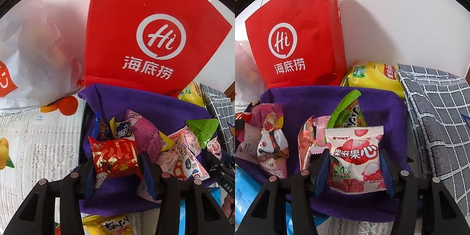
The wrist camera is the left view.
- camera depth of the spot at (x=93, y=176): 3.4 inches.
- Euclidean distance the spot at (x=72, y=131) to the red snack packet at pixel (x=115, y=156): 4.5 inches.
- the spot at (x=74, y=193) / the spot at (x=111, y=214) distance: 3.1 inches.
